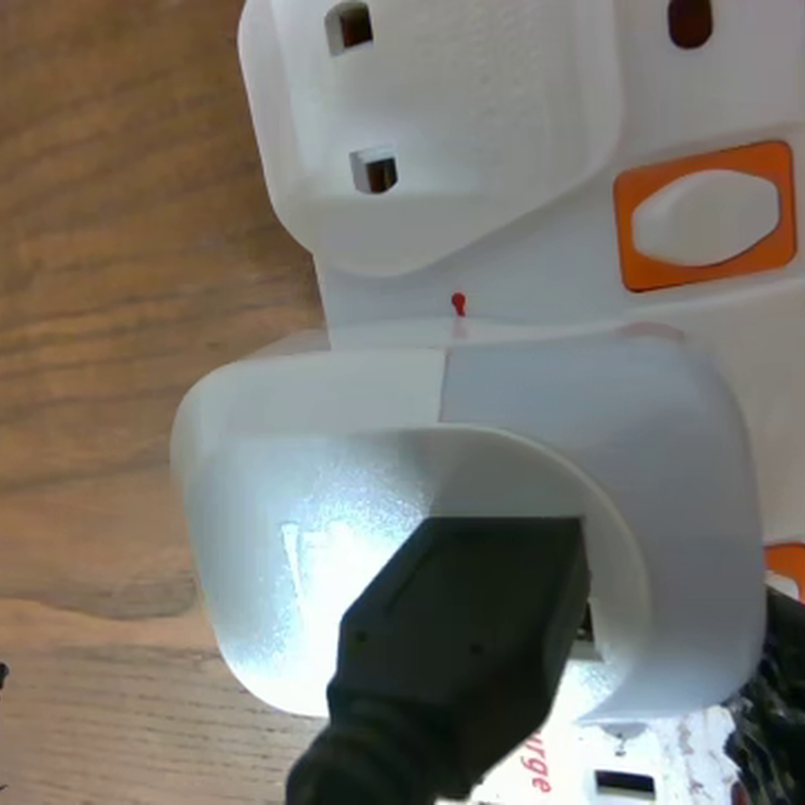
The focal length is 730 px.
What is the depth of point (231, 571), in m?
0.09
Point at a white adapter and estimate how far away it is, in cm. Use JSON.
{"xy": [537, 155], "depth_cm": 8.9}
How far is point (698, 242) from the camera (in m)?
0.09
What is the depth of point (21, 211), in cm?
15.7
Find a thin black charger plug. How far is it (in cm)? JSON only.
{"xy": [463, 618], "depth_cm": 5.5}
